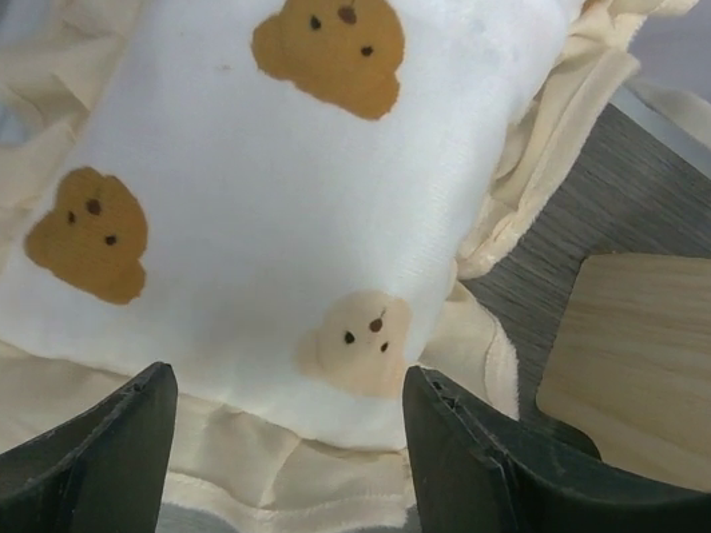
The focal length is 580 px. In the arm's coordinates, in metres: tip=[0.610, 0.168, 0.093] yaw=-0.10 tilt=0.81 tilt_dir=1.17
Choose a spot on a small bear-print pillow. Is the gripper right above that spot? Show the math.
Small bear-print pillow: at (243, 231)
Spot straight below the gripper: (286, 364)
Gap right in the picture ≈ -0.013 m
Gap up in the picture ≈ 0.036 m
Picture right, in the arm's axes = (cos(yaw), sin(yaw)) = (cos(-0.10), sin(-0.10)) = (0.995, -0.100)
Picture up, in the arm's axes = (-sin(yaw), cos(yaw)) = (0.100, 0.995)
Move = gap right × picture right + gap up × picture up = -0.013 × (0.995, -0.100) + 0.036 × (0.100, 0.995) = (-0.009, 0.037) m
Target = tip + move = (0.610, 0.168) + (-0.009, 0.037) = (0.601, 0.205) m
Length of the move = √((-0.009)² + 0.037²) = 0.038 m
Lined up (within 0.02 m)? 0.038 ≥ 0.02, so no
